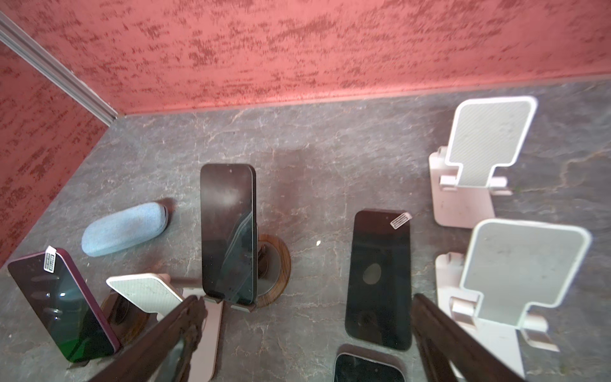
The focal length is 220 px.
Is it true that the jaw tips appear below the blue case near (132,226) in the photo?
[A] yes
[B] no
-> [A] yes
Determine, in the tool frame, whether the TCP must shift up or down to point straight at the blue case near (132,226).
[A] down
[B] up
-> [A] down
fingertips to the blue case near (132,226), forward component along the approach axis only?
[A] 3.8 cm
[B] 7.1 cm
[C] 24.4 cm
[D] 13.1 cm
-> [C] 24.4 cm
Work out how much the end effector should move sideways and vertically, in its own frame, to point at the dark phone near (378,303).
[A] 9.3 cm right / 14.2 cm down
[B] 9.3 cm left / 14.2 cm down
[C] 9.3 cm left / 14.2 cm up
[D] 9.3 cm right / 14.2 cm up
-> [A] 9.3 cm right / 14.2 cm down
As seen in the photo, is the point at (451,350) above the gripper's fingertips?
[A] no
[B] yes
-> [A] no
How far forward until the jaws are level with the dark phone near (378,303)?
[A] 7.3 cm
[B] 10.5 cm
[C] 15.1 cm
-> [B] 10.5 cm
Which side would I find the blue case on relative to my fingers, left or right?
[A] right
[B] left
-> [B] left
